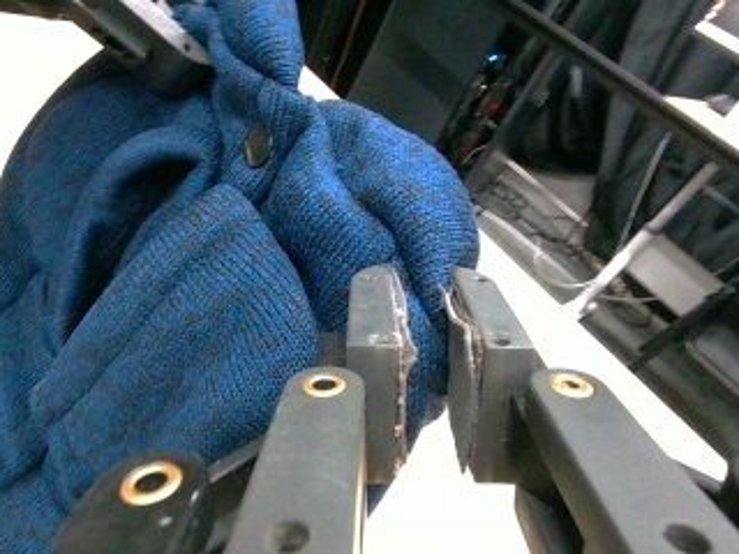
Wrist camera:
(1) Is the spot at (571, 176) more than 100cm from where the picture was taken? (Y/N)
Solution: Y
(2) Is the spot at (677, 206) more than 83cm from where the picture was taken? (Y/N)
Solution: Y
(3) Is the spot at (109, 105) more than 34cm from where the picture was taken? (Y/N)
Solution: N
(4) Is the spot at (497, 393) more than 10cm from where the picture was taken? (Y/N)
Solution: N
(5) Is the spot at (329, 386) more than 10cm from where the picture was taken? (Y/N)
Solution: N
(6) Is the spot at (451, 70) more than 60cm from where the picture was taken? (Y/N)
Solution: Y
